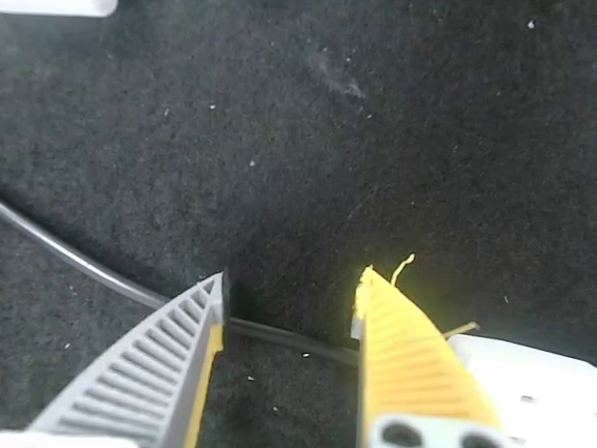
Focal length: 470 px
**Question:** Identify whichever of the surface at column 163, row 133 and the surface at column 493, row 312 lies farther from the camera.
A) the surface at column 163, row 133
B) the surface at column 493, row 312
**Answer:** B)

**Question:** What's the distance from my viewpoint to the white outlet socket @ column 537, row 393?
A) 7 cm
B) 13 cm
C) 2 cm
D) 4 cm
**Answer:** B)

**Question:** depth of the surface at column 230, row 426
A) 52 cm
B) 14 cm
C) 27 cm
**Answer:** B)

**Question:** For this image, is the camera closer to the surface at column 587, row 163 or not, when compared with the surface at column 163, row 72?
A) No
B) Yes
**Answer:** A)

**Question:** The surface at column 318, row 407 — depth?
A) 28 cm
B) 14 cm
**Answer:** B)

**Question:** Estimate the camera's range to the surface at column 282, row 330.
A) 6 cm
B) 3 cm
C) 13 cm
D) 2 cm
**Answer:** C)

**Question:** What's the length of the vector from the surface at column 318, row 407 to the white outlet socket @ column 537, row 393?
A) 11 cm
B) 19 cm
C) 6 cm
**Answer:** C)

